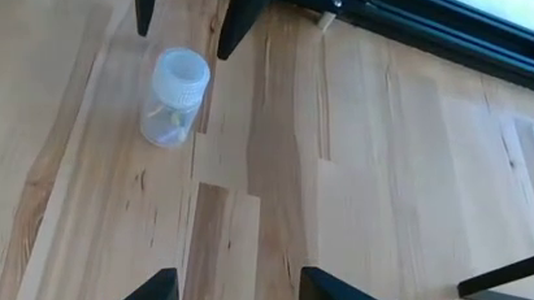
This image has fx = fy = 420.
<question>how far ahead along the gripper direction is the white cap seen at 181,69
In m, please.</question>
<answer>About 0.161m.</answer>
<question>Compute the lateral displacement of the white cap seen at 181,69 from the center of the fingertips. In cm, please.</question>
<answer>Left: 2.6cm.</answer>
